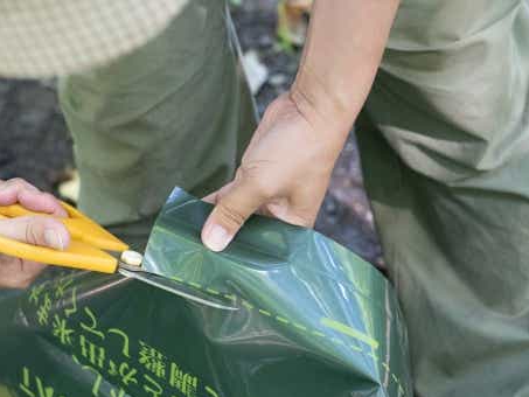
Query: Now determine: the spot at (412,103) or the scissor blade at (176,288), which is farther from the camera? Tell me briefly.
Result: the spot at (412,103)
Query: Now determine: the spot at (317,166) or the spot at (148,63), which is farther from the camera? Tell me briefly.
Result: the spot at (148,63)
Query: Please report the distance between the lens and the scissors. (Unit: cm) Tell me briefly.
Result: It's roughly 87 cm from the lens.
Query: Need depth of the spot at (76,325) from the camera. (Unit: cm) Tell me briefly.
Result: 94 cm or so.
